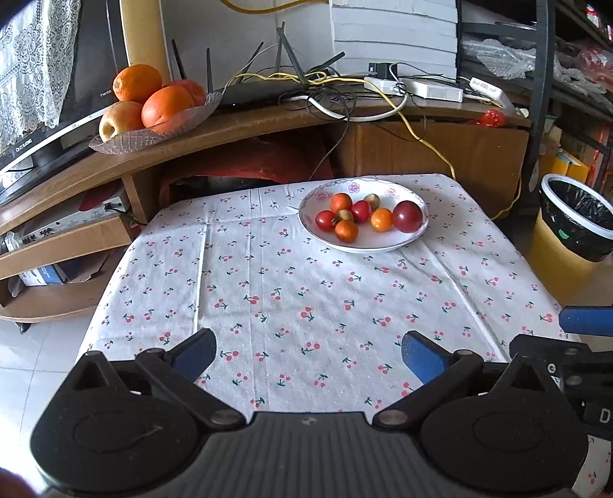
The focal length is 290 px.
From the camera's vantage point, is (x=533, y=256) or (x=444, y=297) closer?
(x=444, y=297)

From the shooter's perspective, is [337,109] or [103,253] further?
[103,253]

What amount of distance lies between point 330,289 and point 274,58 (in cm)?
64.1

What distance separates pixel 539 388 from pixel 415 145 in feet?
1.648

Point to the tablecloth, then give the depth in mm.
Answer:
(307, 291), 325 mm

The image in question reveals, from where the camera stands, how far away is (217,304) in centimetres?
31.4

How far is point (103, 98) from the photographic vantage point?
430mm

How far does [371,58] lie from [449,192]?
0.469 m

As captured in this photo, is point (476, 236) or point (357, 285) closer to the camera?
point (357, 285)

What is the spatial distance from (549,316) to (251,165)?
1.700 ft

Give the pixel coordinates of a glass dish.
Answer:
[127,140]

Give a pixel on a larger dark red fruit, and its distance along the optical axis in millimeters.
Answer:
(407, 217), 343 millimeters

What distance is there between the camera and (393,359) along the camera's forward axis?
25.0 cm

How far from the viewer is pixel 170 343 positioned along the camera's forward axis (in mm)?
270

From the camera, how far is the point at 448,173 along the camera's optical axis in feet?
1.665

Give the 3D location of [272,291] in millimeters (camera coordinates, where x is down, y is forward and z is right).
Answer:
(30, 327, -41)

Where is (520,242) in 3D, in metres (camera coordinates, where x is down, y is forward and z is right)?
(-0.072, 0.701, 0.659)

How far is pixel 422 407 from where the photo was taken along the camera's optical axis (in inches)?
2.40

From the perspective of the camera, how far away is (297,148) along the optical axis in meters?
0.580

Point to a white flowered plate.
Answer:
(383, 247)

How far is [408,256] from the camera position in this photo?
1.160 ft

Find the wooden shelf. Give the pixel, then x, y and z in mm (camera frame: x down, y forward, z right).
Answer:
(268, 123), at (-217, 395, -60)
